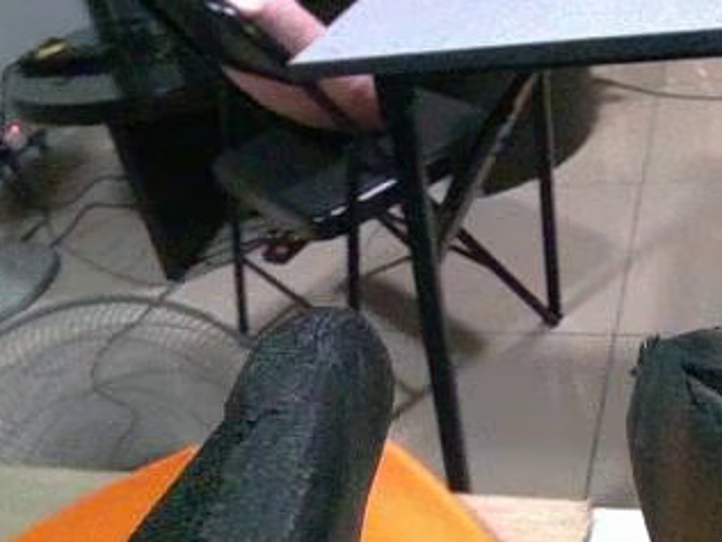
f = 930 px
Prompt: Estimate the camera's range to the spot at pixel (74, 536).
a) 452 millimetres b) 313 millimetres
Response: b) 313 millimetres

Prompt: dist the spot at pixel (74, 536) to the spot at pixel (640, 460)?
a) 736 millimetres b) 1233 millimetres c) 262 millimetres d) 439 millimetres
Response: c) 262 millimetres

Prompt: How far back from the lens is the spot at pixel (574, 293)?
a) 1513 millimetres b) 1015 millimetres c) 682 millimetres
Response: a) 1513 millimetres

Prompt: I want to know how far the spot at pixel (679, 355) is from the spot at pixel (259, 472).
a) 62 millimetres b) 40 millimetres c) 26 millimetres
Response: b) 40 millimetres

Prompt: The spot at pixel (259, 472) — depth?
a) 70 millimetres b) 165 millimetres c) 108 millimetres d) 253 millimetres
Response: a) 70 millimetres

